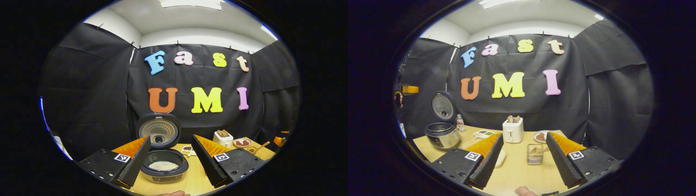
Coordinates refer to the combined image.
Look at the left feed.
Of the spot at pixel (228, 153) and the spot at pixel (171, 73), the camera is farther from the spot at pixel (171, 73).
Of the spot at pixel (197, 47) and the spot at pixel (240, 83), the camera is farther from the spot at pixel (197, 47).
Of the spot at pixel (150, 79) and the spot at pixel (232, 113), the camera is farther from the spot at pixel (150, 79).
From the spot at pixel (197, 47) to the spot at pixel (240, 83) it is 812 mm.
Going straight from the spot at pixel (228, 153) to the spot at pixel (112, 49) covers 1252 mm.
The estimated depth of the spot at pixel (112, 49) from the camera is 677 mm.
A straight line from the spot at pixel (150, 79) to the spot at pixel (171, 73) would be 259 mm long.
